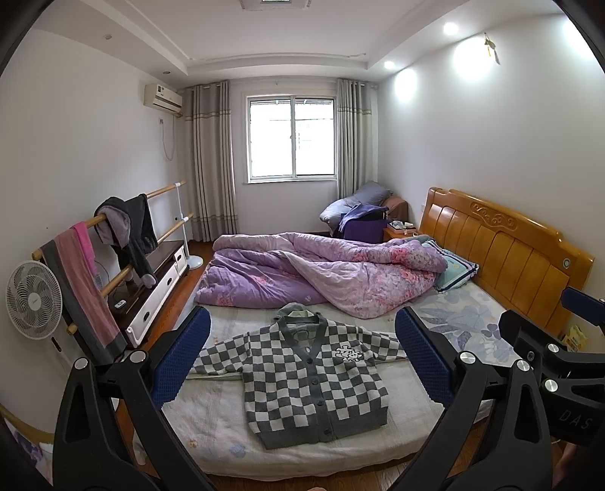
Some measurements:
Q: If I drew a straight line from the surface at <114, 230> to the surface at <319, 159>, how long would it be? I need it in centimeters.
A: Approximately 285.0 centimeters
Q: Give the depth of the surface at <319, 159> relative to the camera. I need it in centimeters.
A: Approximately 327.9 centimeters
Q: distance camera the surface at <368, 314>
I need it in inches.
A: Approximately 44.1 inches
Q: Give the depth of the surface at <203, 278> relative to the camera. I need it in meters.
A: Approximately 1.360 meters
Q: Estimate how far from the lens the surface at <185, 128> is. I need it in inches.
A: Approximately 103.9 inches
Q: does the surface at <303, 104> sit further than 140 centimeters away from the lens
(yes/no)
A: Yes
